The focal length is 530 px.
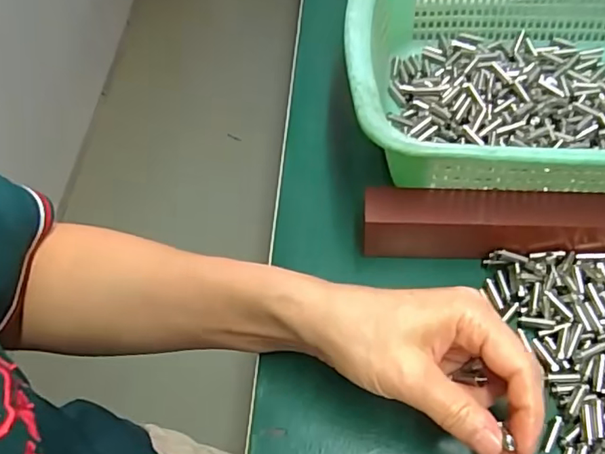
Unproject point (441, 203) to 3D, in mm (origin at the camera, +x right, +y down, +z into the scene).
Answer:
(81, -13, 303)

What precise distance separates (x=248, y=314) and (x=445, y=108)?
0.677 feet

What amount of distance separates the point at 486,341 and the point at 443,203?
0.346ft

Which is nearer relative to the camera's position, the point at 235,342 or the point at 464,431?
the point at 464,431

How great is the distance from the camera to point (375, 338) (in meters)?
0.228

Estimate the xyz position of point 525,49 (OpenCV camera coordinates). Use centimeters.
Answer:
(18.4, -14.4, 43.3)

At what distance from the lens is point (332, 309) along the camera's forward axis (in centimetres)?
24.0

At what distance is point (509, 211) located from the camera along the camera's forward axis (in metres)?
0.298

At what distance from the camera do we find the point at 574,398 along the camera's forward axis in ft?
0.844

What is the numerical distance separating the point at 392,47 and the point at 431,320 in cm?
27.0

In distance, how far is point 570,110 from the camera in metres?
0.361

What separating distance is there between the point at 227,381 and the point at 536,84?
1.807ft

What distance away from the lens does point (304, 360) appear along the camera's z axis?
0.303 m

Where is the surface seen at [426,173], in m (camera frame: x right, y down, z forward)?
(0.074, -0.030, 0.308)

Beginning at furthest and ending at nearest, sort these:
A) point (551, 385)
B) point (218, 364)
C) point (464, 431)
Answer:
point (218, 364), point (551, 385), point (464, 431)

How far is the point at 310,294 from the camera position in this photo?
25.1cm

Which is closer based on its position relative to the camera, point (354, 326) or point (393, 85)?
point (354, 326)

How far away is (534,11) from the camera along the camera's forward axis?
0.423 meters

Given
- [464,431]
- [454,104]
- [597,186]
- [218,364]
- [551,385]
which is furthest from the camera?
[218,364]

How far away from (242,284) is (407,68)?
0.808ft

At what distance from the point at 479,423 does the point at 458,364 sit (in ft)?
0.138

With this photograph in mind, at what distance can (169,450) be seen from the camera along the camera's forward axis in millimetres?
437

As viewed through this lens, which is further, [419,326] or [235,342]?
[235,342]
